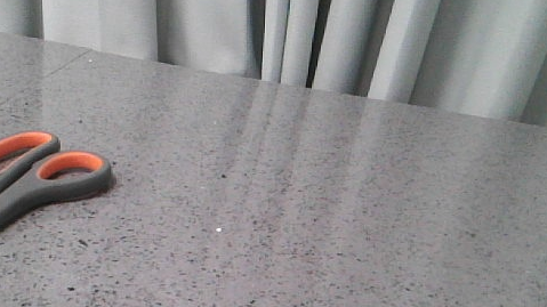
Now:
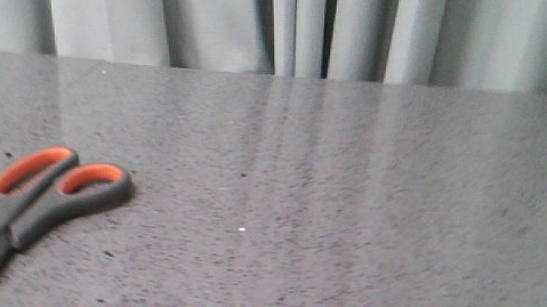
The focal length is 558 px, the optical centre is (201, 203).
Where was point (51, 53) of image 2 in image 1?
[38, 36]
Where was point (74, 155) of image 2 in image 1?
[56, 141]
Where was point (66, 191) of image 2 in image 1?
[44, 176]
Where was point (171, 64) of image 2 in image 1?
[159, 59]
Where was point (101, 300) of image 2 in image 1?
[71, 289]
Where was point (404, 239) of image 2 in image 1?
[375, 252]
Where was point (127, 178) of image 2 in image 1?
[107, 169]
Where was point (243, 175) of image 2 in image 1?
[224, 176]
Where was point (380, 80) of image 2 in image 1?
[364, 94]
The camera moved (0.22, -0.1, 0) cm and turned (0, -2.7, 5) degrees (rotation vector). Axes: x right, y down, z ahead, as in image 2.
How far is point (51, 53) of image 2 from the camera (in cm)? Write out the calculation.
In image 1: (38, 36)
Lens distortion: small
Corrected for the turn = (38, 36) rotated by (0, 2.7, -5) degrees = (52, 52)
Disparity in x = 52 - 51 = 1 px, too small to triangulate
Estimated depth ≈ 66.1 cm
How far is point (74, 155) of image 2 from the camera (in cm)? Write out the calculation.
In image 1: (56, 141)
Lens distortion: small
Corrected for the turn = (56, 141) rotated by (0, 2.7, -5) degrees = (79, 153)
Disparity in x = 79 - 74 = 5 px, too small to triangulate
Estimated depth ≈ 35.7 cm
